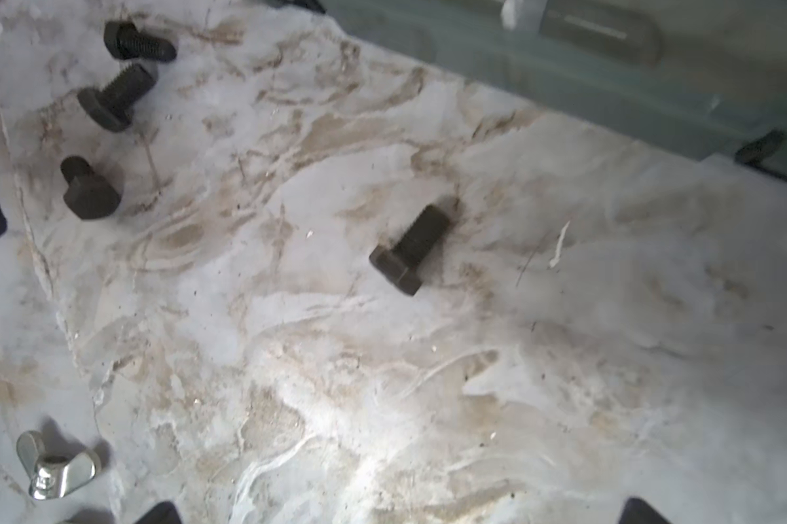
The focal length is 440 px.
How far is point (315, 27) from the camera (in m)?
0.21
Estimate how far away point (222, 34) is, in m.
0.22
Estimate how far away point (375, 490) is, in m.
0.19
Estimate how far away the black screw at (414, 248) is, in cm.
17.4
